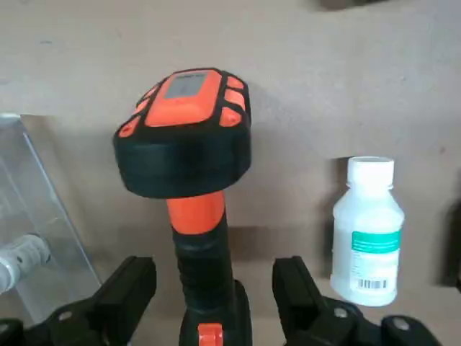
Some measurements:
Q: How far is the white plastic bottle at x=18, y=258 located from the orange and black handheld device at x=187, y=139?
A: ~184 millimeters
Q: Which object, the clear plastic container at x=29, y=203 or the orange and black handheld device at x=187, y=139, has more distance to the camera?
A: The clear plastic container
